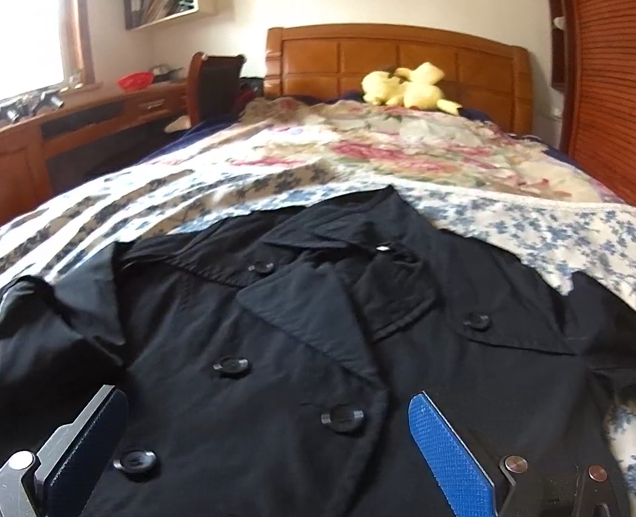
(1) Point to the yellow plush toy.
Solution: x=410, y=86
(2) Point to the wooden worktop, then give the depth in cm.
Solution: x=2, y=141, 73.1 cm
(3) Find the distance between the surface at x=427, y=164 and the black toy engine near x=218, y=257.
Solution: not in the image
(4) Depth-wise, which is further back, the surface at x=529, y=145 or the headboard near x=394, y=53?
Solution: the headboard near x=394, y=53
